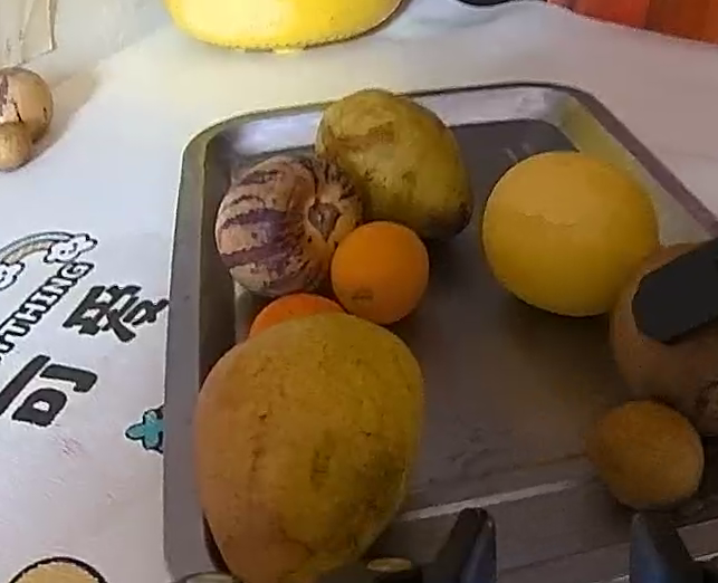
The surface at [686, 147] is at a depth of 39.0 cm.
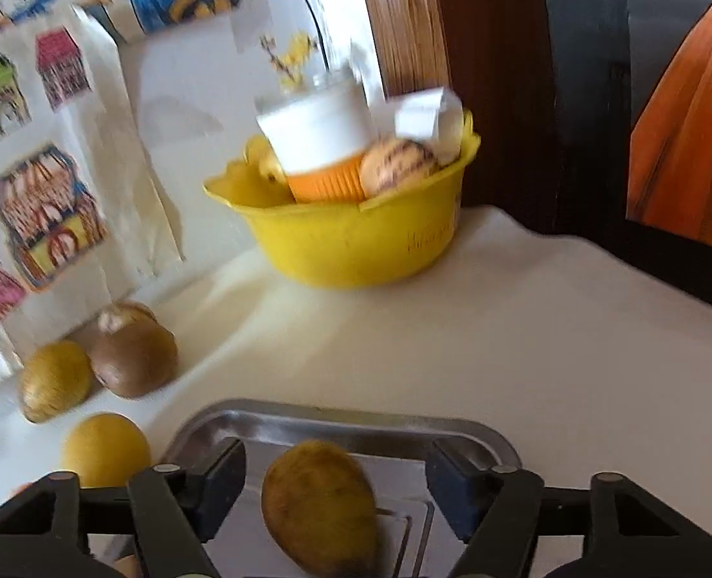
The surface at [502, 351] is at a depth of 30.0 cm.
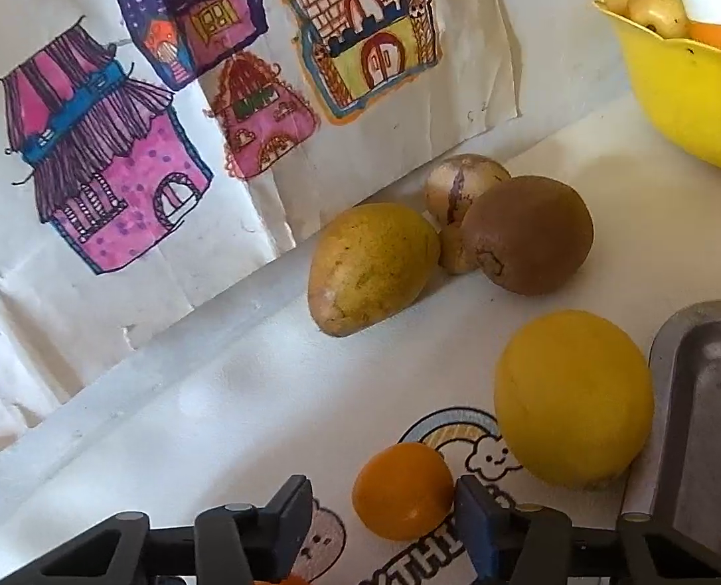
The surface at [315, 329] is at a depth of 25.4 cm.
